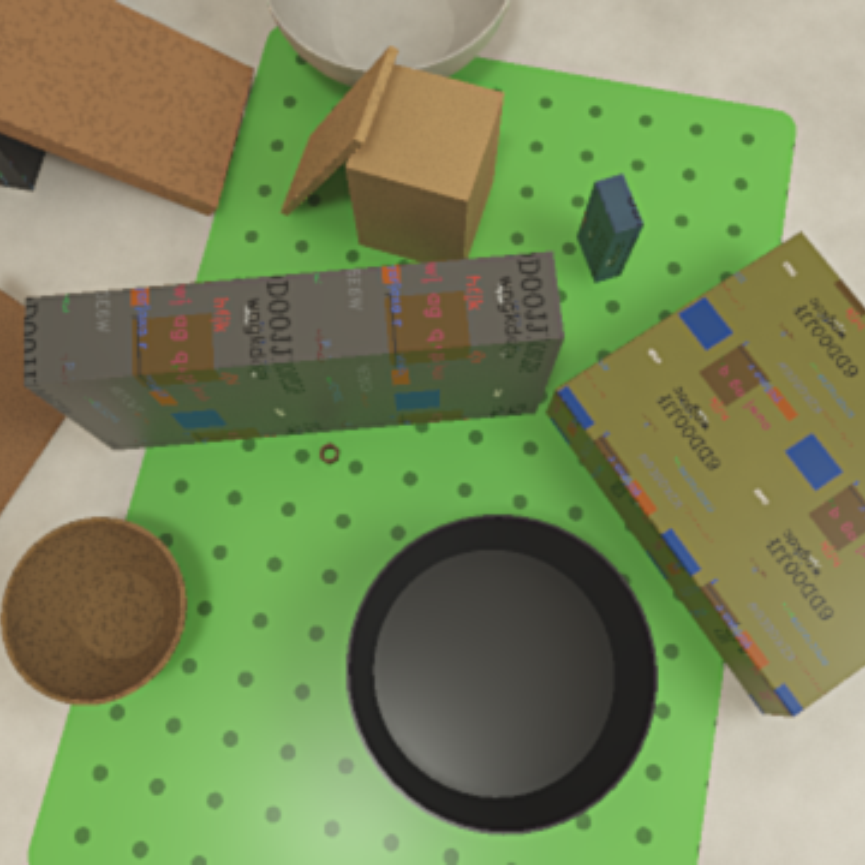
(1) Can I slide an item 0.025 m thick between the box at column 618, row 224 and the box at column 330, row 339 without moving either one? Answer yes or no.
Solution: yes
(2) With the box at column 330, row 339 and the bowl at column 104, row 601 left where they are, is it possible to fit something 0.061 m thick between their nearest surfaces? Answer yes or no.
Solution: no
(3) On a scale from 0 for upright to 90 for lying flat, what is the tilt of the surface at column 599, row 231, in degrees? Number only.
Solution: 0
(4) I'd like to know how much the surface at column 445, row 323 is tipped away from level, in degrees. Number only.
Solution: 0
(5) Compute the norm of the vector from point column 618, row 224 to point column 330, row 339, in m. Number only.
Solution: 0.162
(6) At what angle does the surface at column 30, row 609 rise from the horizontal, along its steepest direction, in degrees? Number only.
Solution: 67
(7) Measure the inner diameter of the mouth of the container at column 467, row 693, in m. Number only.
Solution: 0.133
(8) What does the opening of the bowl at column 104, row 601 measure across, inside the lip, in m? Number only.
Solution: 0.081
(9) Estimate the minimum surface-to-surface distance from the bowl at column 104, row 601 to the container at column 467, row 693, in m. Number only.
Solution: 0.077
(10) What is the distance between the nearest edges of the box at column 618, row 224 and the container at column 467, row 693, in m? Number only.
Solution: 0.144
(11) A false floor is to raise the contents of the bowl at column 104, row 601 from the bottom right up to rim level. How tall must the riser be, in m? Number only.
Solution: 0.040
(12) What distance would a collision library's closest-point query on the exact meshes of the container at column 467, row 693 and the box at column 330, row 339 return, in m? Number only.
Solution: 0.060
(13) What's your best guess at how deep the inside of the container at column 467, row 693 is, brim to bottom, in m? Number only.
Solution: 0.053
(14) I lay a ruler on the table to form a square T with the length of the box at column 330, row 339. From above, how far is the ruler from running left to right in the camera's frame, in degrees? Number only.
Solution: 85
